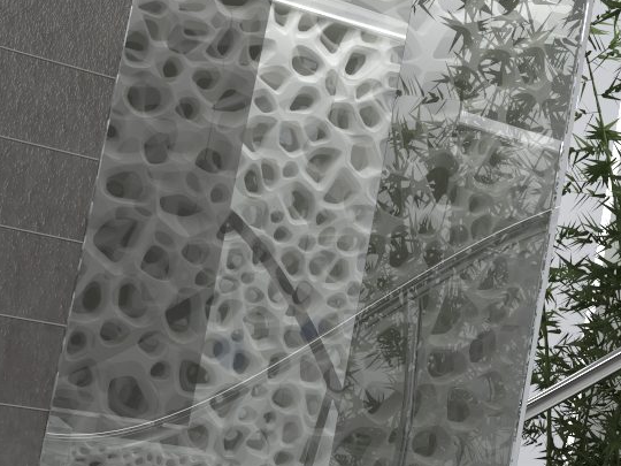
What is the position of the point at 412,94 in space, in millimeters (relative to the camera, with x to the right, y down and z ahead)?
(185, -250, 1858)

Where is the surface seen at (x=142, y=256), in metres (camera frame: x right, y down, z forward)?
(-0.27, 0.04, 1.65)

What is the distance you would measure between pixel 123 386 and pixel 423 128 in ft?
2.32

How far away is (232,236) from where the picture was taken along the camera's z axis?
1715 millimetres

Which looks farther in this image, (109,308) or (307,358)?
(307,358)

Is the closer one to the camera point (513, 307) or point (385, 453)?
point (385, 453)

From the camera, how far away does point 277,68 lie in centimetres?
175

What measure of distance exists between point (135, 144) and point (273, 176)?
24 cm

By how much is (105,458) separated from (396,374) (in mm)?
535

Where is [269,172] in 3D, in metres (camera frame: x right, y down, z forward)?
(-0.07, -0.10, 1.74)

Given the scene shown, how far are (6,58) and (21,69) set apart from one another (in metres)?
0.03

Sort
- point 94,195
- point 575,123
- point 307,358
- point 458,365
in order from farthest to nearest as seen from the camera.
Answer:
1. point 575,123
2. point 458,365
3. point 307,358
4. point 94,195

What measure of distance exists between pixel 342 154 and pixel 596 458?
345 centimetres

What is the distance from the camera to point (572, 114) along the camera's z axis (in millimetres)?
1998

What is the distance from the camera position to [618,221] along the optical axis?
13.5 ft

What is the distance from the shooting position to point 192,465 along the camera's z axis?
5.50 feet

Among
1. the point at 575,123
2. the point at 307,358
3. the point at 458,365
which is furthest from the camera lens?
the point at 575,123

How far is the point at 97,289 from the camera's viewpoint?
63.9 inches

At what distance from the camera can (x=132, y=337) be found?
164cm

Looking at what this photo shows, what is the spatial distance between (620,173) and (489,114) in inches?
187

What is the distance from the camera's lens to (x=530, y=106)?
6.43 ft

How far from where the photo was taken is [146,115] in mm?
1663
